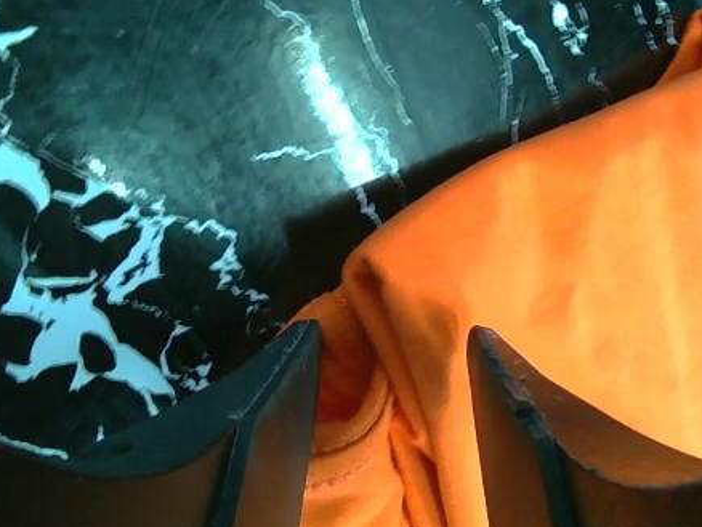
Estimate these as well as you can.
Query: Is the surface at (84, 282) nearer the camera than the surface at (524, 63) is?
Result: Yes
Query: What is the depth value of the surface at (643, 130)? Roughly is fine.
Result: Approximately 19 cm
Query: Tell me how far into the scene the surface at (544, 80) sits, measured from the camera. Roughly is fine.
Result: Approximately 19 cm
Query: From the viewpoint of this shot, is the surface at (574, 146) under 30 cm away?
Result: Yes
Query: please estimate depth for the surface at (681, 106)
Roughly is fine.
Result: Approximately 19 cm
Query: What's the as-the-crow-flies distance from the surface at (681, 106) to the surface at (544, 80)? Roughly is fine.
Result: Approximately 5 cm
